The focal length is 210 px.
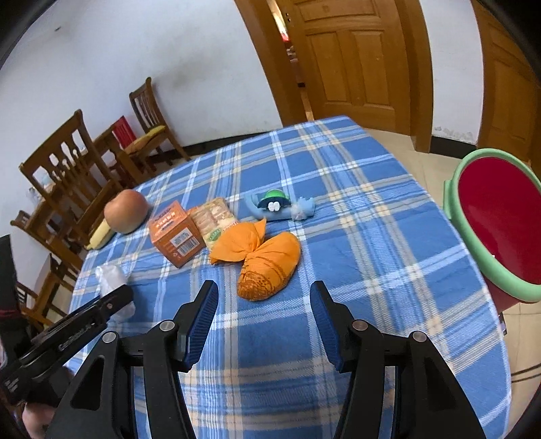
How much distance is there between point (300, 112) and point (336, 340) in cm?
154.4

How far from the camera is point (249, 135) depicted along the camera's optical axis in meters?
1.483

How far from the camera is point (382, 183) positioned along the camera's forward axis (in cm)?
19.8

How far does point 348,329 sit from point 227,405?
0.113 m

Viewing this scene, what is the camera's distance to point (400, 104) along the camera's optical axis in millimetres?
974

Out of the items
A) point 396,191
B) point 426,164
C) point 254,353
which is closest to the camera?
point 254,353

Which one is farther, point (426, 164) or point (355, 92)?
point (355, 92)

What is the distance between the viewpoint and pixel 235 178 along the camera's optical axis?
289mm

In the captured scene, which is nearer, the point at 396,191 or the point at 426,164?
the point at 396,191

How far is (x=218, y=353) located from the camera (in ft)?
0.460

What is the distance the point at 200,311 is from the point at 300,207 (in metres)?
0.134

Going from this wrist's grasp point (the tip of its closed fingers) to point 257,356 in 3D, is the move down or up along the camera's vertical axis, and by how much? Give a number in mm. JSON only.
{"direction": "down", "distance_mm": 54}

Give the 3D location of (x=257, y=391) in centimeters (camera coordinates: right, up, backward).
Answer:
(-0.6, -11.2, -11.4)

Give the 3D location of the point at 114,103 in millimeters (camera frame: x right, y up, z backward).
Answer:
(-1592, 1351, -1454)

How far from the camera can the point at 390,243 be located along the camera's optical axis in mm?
154

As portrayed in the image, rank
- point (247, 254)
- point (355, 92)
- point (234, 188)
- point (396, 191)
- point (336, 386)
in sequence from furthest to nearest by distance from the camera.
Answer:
point (355, 92) → point (234, 188) → point (396, 191) → point (247, 254) → point (336, 386)

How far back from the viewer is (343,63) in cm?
98.9

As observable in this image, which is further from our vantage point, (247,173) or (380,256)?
(247,173)

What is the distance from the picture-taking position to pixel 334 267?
158mm

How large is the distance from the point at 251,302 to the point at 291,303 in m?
0.033

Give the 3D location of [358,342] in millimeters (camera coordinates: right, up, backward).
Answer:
(36, -43, -67)

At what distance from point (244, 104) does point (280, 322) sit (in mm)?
1476

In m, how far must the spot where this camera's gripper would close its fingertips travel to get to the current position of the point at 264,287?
0.019

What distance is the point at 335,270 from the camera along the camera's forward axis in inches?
6.17

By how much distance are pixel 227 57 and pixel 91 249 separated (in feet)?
4.344

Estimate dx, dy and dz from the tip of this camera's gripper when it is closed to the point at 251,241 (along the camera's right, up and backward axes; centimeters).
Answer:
(-1.2, 2.8, -3.7)

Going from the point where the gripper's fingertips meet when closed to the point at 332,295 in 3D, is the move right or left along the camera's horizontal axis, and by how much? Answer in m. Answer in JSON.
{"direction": "right", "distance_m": 0.048}
